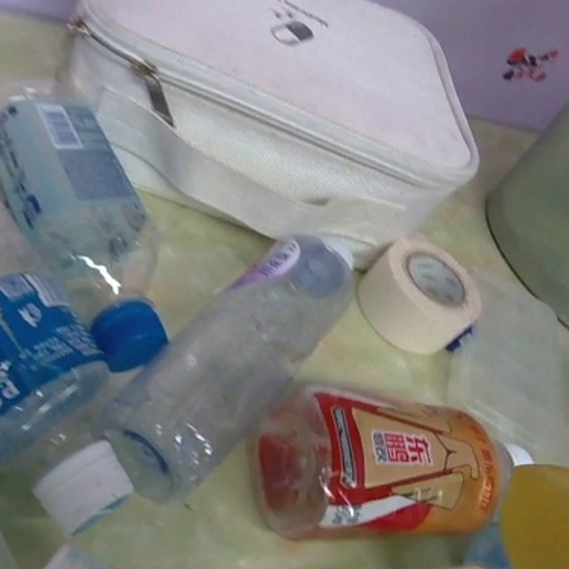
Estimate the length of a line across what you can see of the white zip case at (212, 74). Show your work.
Real size ≈ 23.2 cm
Endpoints: (78, 13), (459, 186)
Size in the image = sqrt((459 - 78)^2 + (186 - 13)^2) = 418 px
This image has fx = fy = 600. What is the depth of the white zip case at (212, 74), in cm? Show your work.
Depth = focal length * real size / size in the image = 600 * 23.2 / 418 = 33.3 cm
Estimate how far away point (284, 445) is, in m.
0.253
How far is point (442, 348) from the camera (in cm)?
38.0
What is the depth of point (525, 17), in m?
0.599
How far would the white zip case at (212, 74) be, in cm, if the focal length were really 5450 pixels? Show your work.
Depth = focal length * real size / size in the image = 5450 * 23.2 / 418 = 302.5 cm
